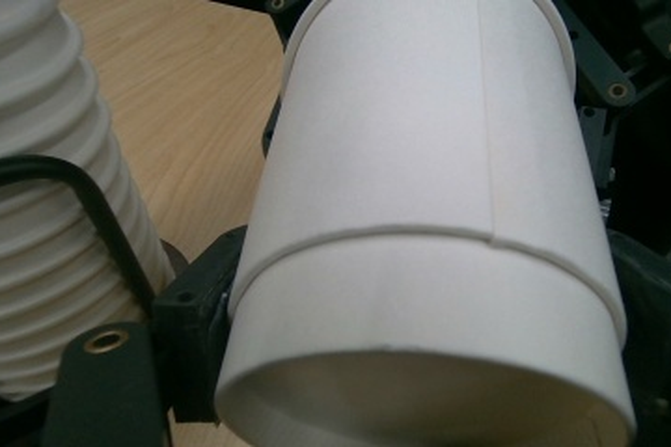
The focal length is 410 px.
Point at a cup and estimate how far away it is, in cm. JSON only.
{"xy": [418, 168], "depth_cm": 5.9}
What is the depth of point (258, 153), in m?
0.310
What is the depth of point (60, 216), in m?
0.121
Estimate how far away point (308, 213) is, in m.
0.061
